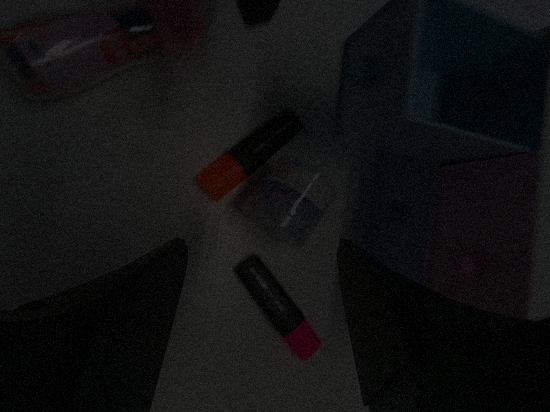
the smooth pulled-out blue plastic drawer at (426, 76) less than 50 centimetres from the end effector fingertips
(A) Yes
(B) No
(A)
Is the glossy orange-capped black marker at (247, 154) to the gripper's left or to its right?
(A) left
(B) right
(A)
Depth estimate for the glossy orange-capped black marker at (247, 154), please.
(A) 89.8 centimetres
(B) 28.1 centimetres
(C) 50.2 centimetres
(B)
